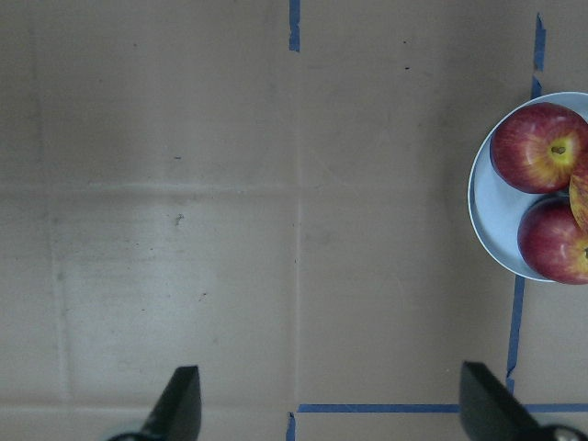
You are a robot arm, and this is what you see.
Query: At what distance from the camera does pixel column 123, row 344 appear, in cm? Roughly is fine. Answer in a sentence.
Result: It's roughly 44 cm from the lens.
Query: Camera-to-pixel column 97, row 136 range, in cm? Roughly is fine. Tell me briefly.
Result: Roughly 41 cm.
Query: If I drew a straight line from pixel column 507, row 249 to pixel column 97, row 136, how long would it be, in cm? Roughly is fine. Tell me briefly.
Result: roughly 42 cm
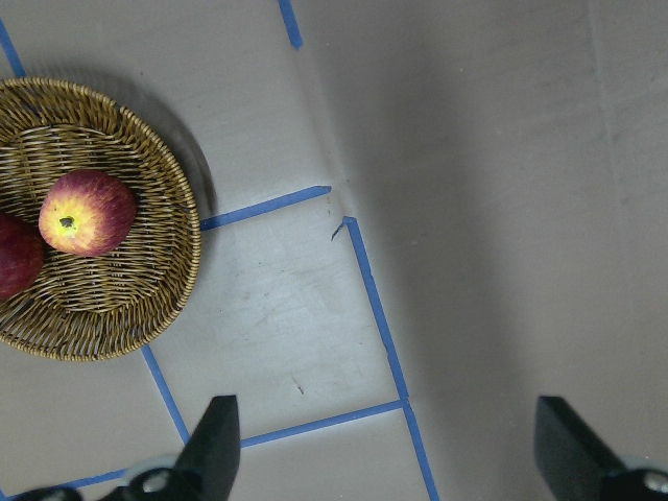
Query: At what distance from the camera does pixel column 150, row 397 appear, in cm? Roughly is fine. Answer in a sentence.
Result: It's roughly 42 cm from the lens.
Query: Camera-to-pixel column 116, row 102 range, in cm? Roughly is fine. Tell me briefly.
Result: Roughly 34 cm.
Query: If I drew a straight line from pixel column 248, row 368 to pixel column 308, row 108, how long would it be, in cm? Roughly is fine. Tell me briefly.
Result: roughly 22 cm
